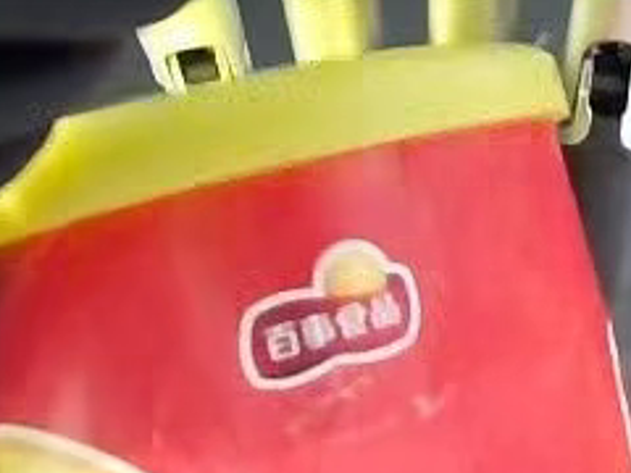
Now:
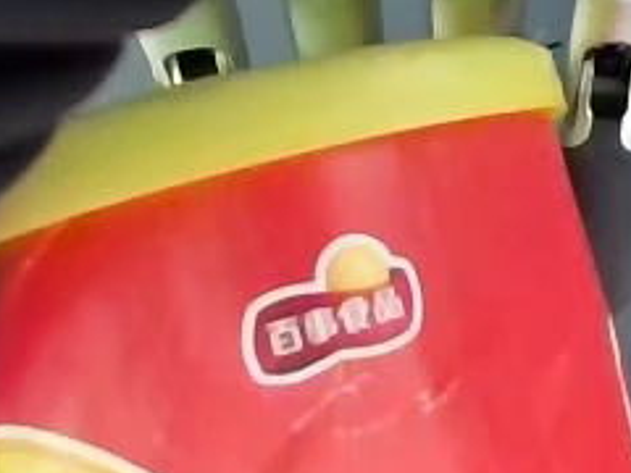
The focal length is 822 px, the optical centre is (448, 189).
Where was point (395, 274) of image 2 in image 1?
moved
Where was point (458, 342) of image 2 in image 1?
moved
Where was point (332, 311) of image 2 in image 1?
moved
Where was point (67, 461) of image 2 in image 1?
moved
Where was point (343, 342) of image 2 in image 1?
moved
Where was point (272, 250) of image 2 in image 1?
moved
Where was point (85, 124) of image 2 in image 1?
on the gripper
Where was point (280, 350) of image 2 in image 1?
moved
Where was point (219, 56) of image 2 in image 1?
on the gripper
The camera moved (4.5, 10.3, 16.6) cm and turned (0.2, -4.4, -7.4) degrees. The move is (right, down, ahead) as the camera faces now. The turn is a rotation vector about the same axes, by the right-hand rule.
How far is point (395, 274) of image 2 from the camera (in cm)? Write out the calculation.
Match in image 1: it moved, so can't triangulate
Estimated depth ≈ 9.2 cm
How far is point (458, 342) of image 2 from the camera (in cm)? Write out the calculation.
Match in image 1: it moved, so can't triangulate
Estimated depth ≈ 9.4 cm
